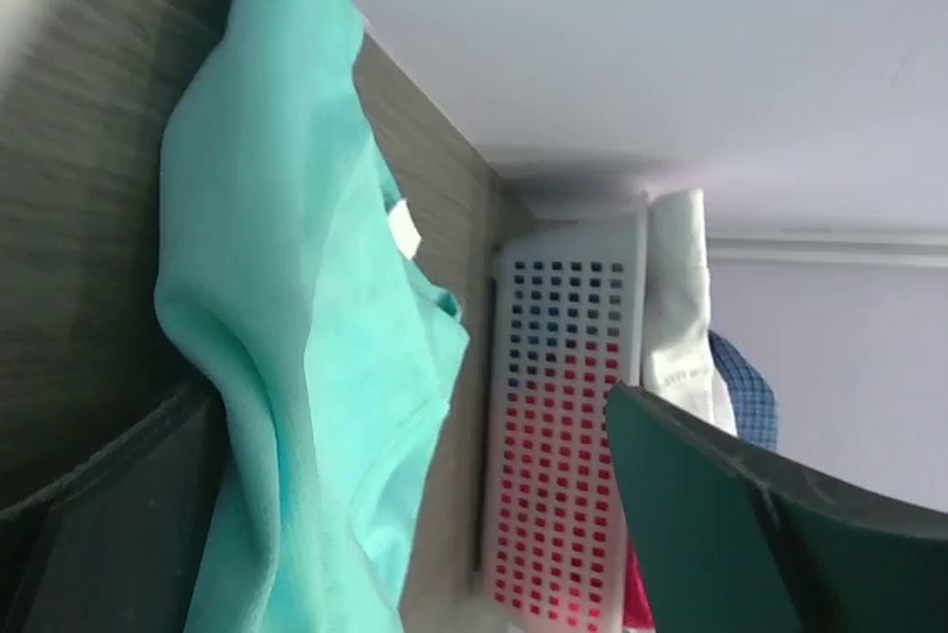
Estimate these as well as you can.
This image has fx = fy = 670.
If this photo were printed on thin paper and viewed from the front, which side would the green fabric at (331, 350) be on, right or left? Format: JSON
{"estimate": "left"}
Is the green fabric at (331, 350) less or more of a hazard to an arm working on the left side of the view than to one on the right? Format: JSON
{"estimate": "more"}
